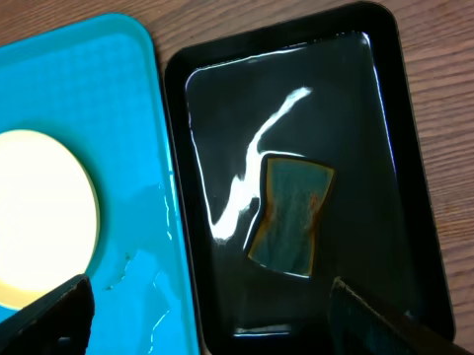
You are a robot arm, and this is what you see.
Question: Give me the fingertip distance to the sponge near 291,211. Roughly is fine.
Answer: ~18cm

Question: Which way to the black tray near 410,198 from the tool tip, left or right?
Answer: Right

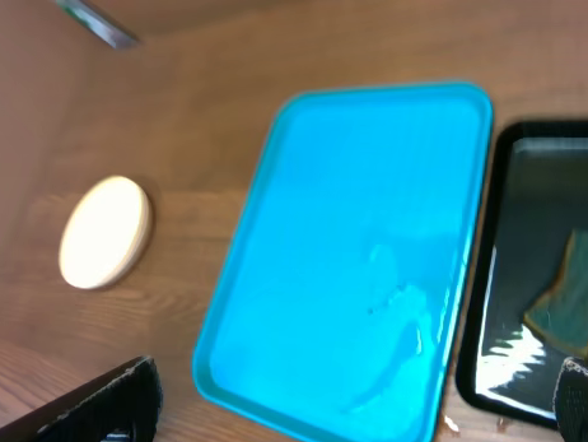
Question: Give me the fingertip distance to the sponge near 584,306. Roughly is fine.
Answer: ~29cm

